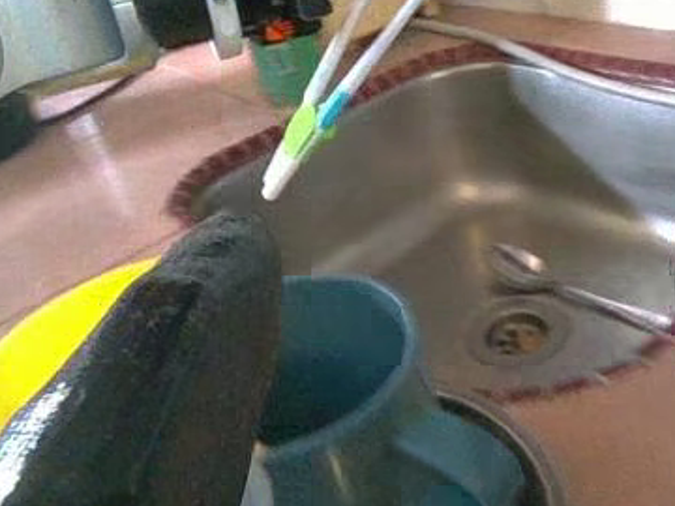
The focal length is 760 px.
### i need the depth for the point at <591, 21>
0.657m

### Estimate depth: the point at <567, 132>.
0.635m

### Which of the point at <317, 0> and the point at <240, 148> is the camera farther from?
The point at <240, 148>

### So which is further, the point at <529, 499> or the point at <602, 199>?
The point at <602, 199>

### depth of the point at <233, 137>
0.661m

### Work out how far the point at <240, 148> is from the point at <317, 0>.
0.334m

